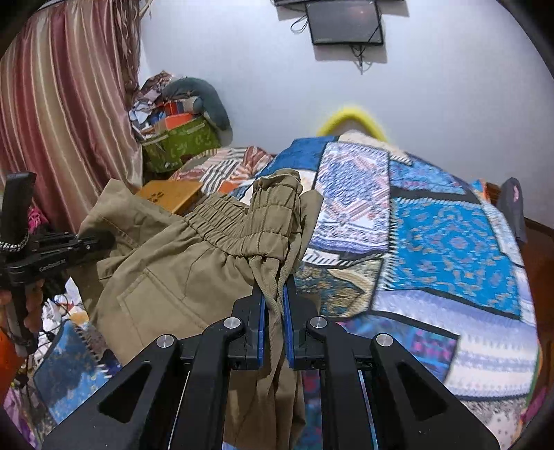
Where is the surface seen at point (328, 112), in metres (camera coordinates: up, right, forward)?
(0.725, 0.354, 1.151)

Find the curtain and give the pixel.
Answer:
[62, 114]

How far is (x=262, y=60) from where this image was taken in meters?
1.062

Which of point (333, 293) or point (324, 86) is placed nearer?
point (333, 293)

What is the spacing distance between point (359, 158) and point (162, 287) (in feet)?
1.613

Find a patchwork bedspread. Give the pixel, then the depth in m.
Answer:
[433,235], 0.282 m

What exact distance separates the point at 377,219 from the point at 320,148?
10.38 inches

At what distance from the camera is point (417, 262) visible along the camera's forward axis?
25.6cm

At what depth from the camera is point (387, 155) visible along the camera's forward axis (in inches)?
18.74

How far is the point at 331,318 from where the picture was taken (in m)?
0.220

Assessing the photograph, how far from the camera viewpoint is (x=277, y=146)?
146.6cm

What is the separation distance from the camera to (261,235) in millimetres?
123

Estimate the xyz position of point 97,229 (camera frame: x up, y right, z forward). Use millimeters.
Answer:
(0, -210, 197)

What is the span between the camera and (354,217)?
1.250ft

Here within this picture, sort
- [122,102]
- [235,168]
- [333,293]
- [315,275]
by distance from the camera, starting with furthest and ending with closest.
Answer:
[122,102] > [235,168] > [315,275] > [333,293]

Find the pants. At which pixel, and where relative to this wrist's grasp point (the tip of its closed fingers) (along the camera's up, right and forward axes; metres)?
[194,263], offset (0.011, -0.058, 0.022)

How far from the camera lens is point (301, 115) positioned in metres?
1.236

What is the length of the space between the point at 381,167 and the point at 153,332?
52.7 centimetres

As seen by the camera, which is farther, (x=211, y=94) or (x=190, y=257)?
(x=211, y=94)

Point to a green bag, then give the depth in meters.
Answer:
(180, 142), 1.269 meters

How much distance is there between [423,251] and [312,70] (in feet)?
4.035
